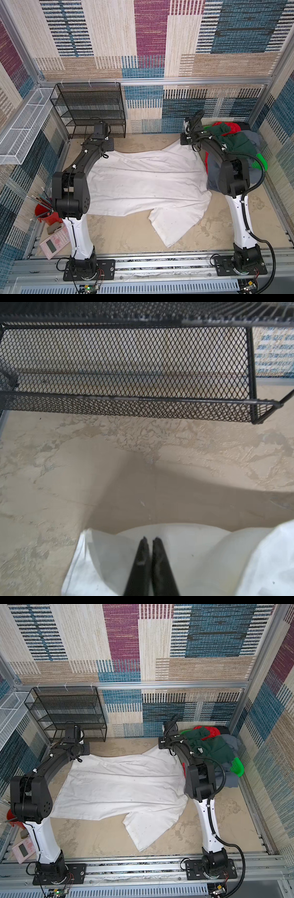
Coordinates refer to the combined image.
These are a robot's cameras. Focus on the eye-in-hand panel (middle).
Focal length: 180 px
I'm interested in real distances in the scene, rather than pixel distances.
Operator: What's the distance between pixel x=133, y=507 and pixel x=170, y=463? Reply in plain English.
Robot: They're about 7.5 centimeters apart.
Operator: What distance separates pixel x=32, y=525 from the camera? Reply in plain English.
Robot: Pixel x=32, y=525 sits about 24.5 centimeters away.
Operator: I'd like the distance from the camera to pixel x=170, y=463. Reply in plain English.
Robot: Maybe 24.9 centimeters.
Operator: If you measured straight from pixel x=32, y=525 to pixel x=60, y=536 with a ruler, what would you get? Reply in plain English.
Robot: Straight line: 4.5 centimeters.
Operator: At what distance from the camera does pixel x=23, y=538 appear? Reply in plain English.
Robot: Its depth is about 24.1 centimeters.
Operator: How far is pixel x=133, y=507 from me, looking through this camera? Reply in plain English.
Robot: Close to 23.7 centimeters.
